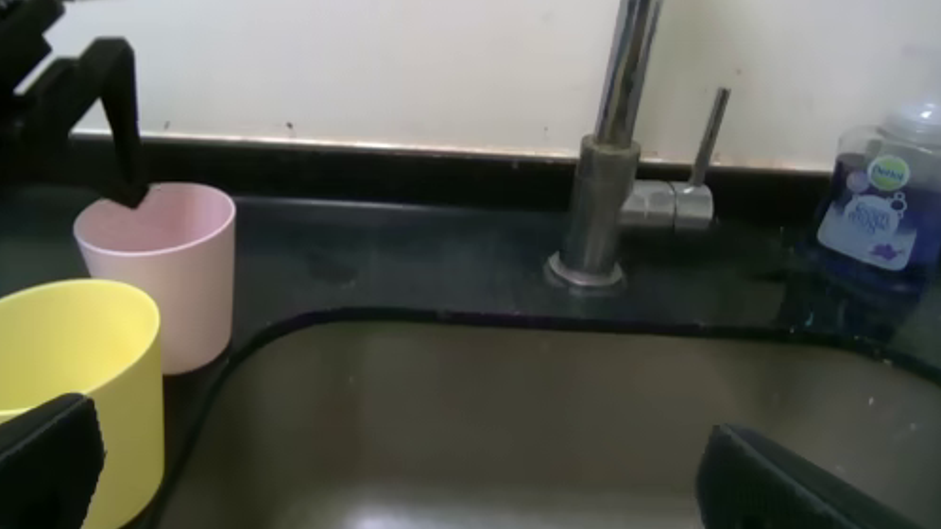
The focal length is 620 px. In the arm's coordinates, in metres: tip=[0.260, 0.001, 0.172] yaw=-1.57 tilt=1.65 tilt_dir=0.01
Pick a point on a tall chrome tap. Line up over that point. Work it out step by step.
Tall chrome tap: at (628, 68)
Going straight down, the gripper lands: below the picture
Gap right in the picture ≈ 0.108 m
Gap up in the picture ≈ 0.287 m
Picture right, in the arm's axes = (cos(yaw), sin(yaw)) = (cos(-1.57), sin(-1.57)) = (0.001, -1.000)
Picture up, in the arm's axes = (-sin(yaw), cos(yaw)) = (1.000, 0.001)
Move = gap right × picture right + gap up × picture up = 0.108 × (0.001, -1.000) + 0.287 × (1.000, 0.001) = (0.287, -0.108) m
Target = tip + move = (0.260, 0.001) + (0.287, -0.108) = (0.547, -0.107) m
Distance to move = √(0.287² + (-0.108)²) = 0.307 m
Lined up already (within 0.02 m)? 0.307 ≥ 0.02, so no
